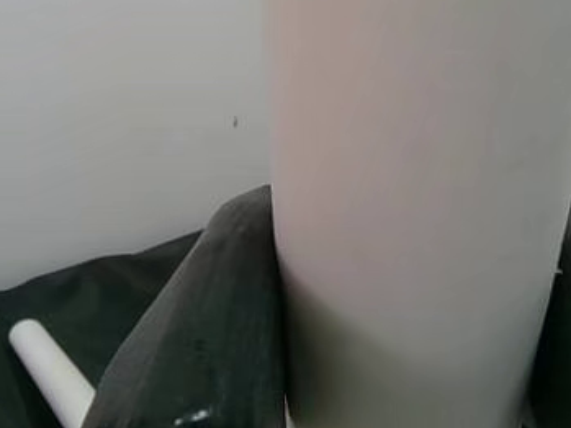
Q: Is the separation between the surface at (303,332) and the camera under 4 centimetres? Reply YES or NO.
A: NO
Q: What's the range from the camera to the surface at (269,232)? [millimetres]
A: The camera is 78 millimetres from the surface at (269,232).
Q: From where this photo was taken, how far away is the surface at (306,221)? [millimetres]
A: I'd say 67 millimetres.
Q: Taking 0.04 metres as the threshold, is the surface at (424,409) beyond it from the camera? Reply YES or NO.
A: YES
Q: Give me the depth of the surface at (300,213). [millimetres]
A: Approximately 67 millimetres.
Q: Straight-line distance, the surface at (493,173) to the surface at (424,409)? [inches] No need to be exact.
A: Looks like 1 inch.
